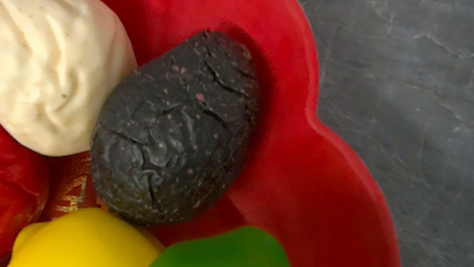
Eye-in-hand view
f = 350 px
Query: Would you mind estimating how wide the dark avocado at 177,120 is? Answer in centimetres. No need to be exact.
Result: 7 centimetres
Query: Range to the fruit bowl? Answer in centimetres. No need to be exact.
Result: 13 centimetres
Query: Estimate how far from the lens the yellow lemon at 82,256 is. Answer in centimetres. No need to be exact.
Result: 12 centimetres
